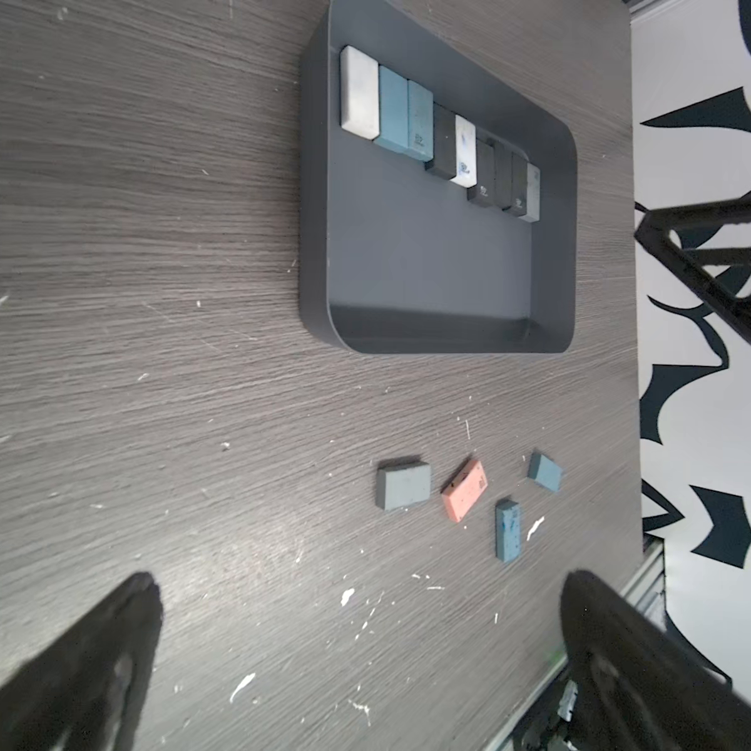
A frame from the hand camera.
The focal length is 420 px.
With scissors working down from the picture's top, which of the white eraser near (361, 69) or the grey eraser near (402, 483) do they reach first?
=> the white eraser
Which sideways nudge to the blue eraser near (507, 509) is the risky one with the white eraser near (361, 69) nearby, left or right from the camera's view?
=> left
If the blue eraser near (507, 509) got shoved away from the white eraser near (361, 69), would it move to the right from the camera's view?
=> yes
